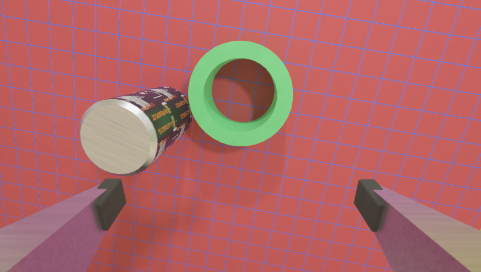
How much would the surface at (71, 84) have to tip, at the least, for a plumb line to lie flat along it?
90°
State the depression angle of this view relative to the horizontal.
74°
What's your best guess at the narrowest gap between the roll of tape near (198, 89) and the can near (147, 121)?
1.2 cm
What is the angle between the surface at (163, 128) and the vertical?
0°
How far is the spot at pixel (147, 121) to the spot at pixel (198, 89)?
7.8 cm
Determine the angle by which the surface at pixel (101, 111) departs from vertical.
90°
